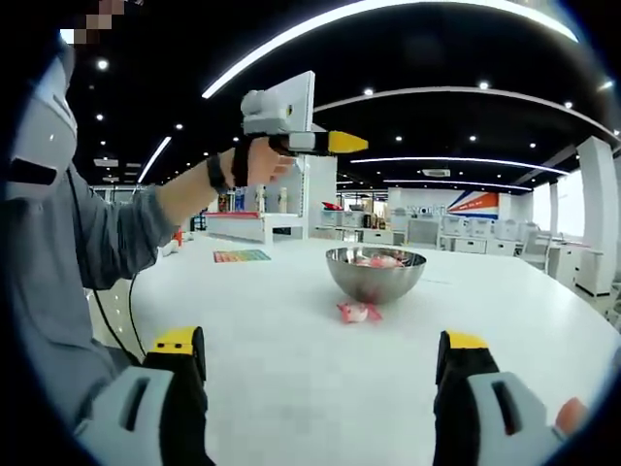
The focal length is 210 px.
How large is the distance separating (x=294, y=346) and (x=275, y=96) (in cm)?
35.4

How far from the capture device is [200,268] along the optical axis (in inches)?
21.42

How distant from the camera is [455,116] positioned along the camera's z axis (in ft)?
8.572

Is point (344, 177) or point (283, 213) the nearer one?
point (283, 213)

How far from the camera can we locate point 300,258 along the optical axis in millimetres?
759

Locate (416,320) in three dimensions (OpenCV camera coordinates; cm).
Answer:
(16.2, 14.4, 29.0)

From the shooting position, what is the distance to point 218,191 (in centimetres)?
28.5

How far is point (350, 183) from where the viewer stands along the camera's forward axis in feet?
17.121

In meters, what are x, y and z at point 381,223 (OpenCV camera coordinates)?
(0.837, -0.137, 2.651)

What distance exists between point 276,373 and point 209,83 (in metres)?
3.449

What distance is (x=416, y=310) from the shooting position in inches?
12.95

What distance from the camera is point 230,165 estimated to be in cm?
26.9

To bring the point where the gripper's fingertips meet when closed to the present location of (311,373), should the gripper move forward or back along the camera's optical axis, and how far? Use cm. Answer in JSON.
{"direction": "forward", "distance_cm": 5.5}

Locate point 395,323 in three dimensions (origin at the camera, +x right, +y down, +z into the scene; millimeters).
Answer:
(122, 143, 288)

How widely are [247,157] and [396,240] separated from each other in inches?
95.52

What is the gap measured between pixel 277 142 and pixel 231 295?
0.305 m

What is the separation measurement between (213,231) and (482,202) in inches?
257.19

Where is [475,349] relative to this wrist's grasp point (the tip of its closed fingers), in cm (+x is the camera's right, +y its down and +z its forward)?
(6.4, 0.0, -6.3)

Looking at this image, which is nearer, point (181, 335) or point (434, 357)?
point (181, 335)

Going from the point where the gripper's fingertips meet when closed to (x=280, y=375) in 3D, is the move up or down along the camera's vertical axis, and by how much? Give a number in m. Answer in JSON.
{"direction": "down", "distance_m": 0.094}

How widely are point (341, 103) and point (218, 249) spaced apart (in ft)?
9.934

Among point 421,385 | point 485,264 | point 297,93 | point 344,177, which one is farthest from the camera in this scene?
point 344,177

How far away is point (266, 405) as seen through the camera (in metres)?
0.130

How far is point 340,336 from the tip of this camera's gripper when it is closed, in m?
0.160

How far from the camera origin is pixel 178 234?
2.786 ft

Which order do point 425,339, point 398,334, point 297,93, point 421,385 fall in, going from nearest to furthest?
point 421,385 < point 425,339 < point 398,334 < point 297,93
